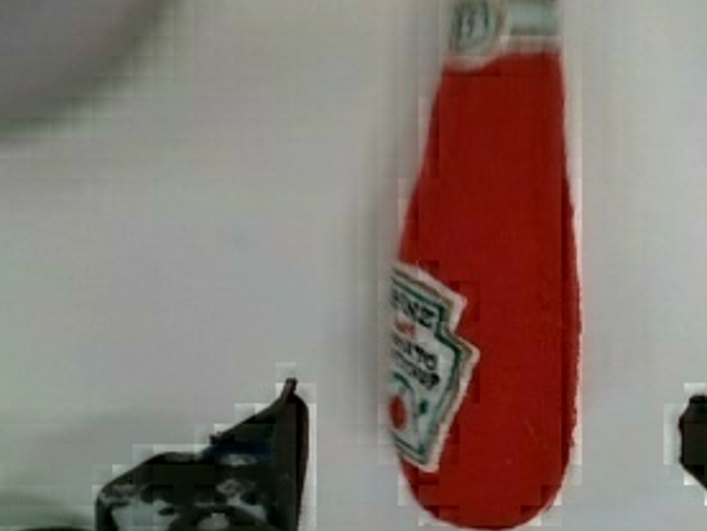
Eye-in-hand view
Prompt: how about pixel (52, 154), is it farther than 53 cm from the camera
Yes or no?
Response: No

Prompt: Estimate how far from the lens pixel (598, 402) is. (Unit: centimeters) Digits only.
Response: 29.9

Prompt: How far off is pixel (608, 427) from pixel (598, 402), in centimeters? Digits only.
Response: 1.0

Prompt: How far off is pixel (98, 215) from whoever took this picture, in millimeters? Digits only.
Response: 300

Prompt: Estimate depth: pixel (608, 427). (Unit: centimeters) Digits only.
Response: 29.8

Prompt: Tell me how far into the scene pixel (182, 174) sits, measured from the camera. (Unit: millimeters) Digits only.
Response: 300

